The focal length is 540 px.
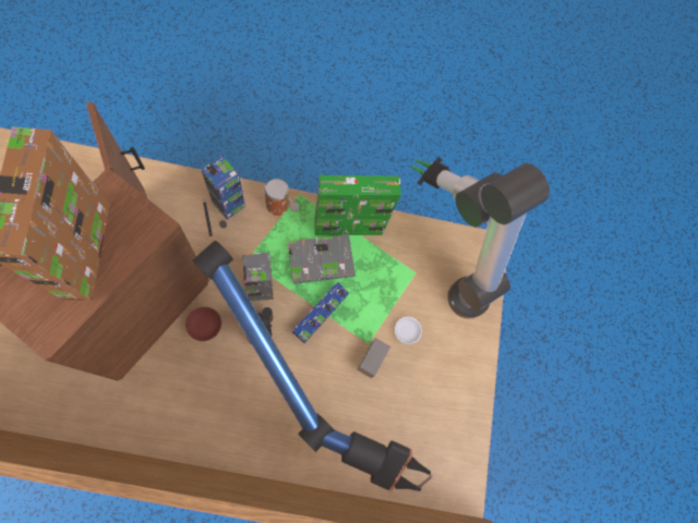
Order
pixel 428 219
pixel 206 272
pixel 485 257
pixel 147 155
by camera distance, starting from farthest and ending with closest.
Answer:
pixel 147 155 > pixel 428 219 > pixel 485 257 > pixel 206 272

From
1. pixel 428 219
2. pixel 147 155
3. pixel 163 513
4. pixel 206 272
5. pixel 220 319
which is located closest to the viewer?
pixel 206 272

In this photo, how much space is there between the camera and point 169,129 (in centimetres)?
234.6

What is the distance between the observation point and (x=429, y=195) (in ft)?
7.83

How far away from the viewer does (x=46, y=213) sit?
0.82 m

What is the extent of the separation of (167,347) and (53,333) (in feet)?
1.51

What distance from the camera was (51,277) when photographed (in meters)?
0.87

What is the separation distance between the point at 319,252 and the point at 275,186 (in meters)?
0.22

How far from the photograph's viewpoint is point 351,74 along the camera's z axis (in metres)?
2.53

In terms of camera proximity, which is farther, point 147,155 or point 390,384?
point 147,155

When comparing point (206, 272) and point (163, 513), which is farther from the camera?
point (163, 513)

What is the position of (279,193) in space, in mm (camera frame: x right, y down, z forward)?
(-192, -189, 1483)

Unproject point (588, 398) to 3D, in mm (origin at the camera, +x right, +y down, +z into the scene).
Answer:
(976, 558, 2187)

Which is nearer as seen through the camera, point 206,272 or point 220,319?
point 206,272

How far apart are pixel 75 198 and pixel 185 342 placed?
62.7cm

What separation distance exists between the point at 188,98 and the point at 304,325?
143.3cm

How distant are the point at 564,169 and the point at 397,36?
1028 mm

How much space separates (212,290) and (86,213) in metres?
0.57

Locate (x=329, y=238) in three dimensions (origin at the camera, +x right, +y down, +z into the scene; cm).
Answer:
(-5.6, -6.8, 156.4)

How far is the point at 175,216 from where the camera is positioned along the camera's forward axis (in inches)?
61.41

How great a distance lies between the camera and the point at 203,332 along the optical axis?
1.47 metres

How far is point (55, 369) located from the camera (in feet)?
4.59

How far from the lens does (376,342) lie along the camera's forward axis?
1.44 metres
